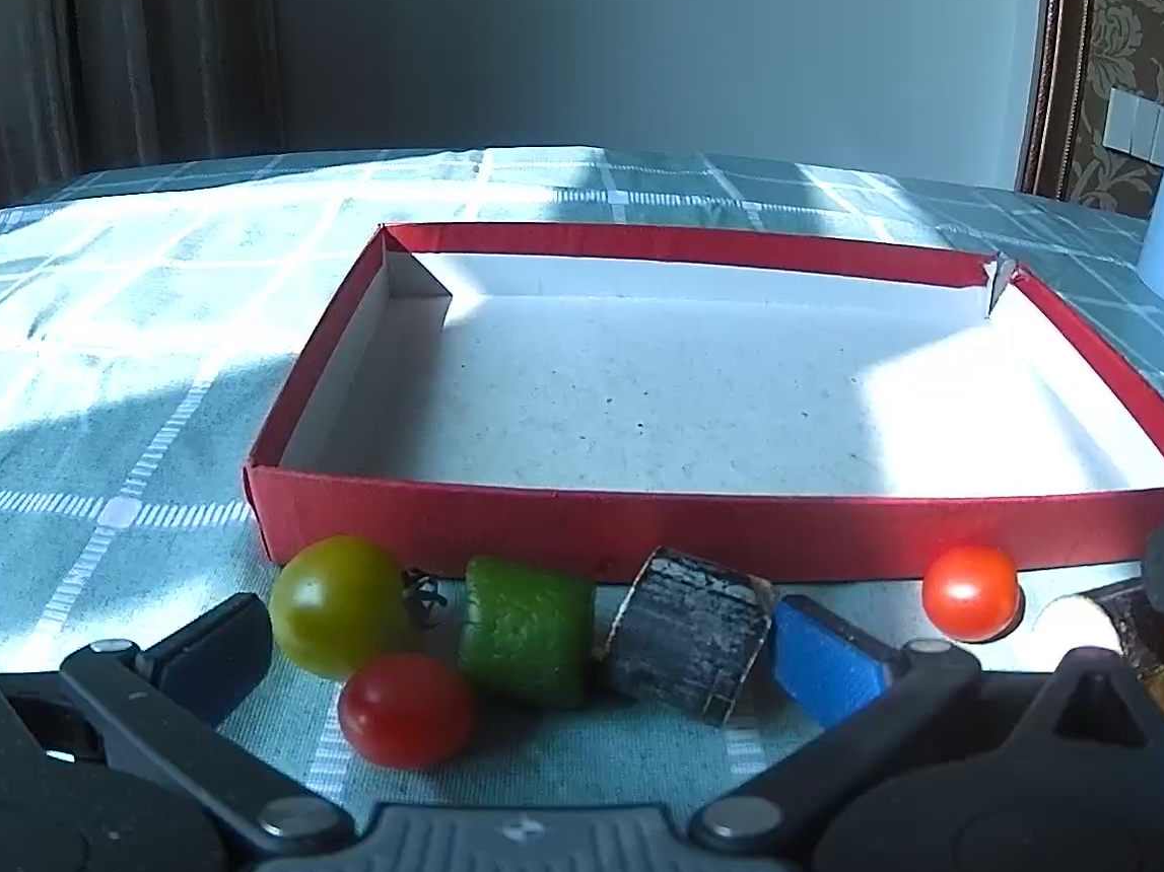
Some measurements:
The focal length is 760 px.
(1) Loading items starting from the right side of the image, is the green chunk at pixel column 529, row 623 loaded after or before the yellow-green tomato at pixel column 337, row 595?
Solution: before
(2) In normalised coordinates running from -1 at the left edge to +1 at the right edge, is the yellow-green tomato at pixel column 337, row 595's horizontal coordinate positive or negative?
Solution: negative
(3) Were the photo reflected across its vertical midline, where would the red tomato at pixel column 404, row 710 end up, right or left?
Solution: right
